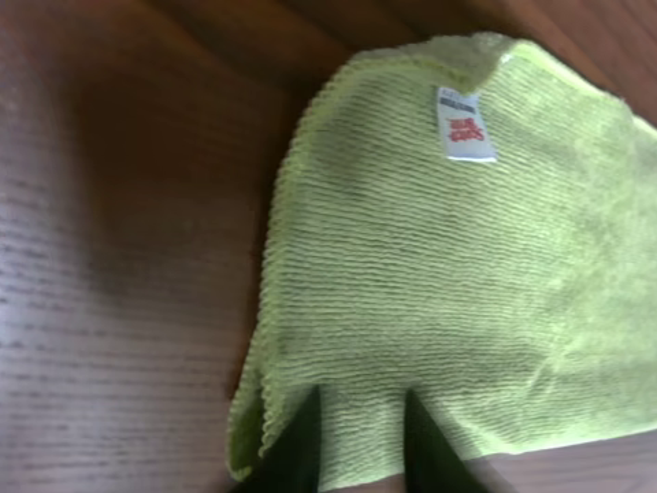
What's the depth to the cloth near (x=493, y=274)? 17.1 centimeters
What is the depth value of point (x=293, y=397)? 13.4 centimeters
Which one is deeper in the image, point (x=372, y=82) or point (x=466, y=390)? Point (x=466, y=390)
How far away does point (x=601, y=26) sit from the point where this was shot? 16.3 centimeters
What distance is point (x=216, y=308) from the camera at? 13.3 centimeters
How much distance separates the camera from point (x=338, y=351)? 14.3 centimeters
